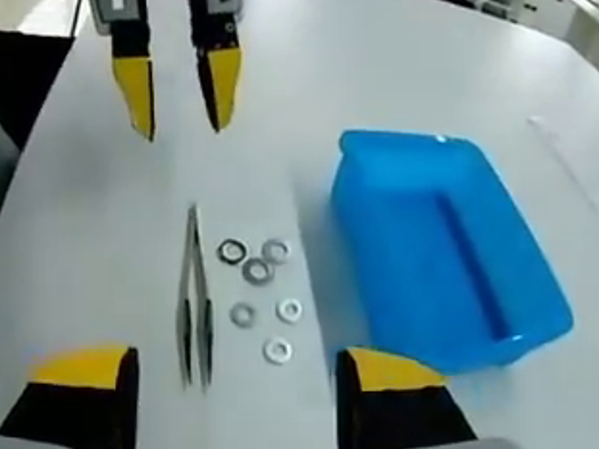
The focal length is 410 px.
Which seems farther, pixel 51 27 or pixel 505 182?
pixel 51 27

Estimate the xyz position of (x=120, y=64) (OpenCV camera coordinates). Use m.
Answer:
(-0.096, -0.086, 0.193)

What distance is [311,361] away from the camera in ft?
0.712

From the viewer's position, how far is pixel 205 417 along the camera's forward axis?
183mm

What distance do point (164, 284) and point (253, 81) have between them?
23.5 centimetres

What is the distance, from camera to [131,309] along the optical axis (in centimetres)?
20.8

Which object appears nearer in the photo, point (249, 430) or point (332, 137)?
point (249, 430)

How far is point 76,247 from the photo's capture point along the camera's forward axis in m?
0.221

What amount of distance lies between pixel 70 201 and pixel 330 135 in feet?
0.720

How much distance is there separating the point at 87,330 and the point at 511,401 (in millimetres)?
259

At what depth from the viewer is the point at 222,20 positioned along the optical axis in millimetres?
209

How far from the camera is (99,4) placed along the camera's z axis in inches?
7.10

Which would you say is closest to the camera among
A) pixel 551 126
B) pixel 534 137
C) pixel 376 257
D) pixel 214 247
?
pixel 376 257

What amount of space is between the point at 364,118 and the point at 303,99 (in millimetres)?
63

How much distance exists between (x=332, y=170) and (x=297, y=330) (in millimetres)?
141

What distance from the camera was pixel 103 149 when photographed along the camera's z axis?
0.904 feet

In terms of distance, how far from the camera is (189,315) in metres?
0.215

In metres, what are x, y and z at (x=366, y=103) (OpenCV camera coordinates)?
(0.071, -0.122, 0.400)

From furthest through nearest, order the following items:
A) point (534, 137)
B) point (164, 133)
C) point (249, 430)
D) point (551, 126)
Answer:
point (551, 126), point (534, 137), point (164, 133), point (249, 430)

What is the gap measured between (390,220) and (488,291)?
92 mm

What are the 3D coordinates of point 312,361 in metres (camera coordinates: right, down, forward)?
(0.009, 0.076, 0.217)

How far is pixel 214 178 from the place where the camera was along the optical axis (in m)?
0.285

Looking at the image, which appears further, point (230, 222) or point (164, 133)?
point (164, 133)
